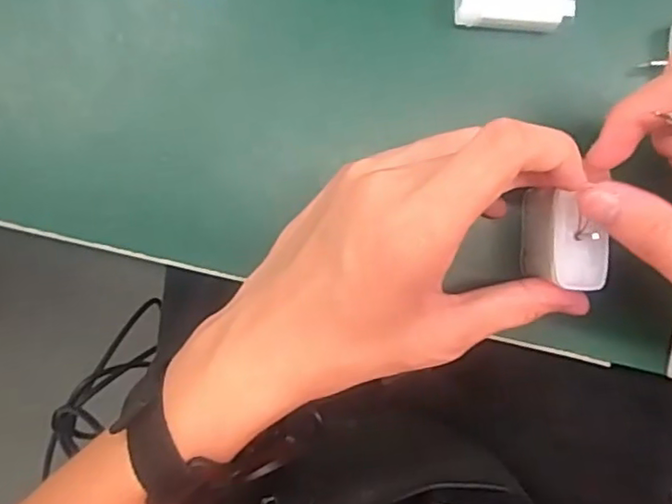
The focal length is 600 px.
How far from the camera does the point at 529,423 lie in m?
0.405

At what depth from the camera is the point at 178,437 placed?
24.8 cm

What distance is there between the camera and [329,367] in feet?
0.751

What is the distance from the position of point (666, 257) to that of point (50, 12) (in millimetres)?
281

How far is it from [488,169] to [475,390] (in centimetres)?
25.9

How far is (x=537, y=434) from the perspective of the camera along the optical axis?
0.403 metres

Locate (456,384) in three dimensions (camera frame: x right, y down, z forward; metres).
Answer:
(0.084, 0.090, 0.424)

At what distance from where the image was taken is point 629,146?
211mm

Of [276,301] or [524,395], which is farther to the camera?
[524,395]

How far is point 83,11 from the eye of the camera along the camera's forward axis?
273 mm

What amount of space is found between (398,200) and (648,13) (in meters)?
0.176

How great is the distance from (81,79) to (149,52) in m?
0.034

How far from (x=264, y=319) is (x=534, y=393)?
0.772 feet

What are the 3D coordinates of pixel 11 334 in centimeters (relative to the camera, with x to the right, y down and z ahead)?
(-59.0, 14.5, 111.0)

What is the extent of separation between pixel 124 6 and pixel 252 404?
0.191m

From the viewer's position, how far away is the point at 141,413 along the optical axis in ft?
0.838

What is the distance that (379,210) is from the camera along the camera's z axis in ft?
0.668

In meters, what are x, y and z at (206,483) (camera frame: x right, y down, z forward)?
(-0.053, 0.094, 0.255)

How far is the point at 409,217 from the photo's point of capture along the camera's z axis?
0.196 meters
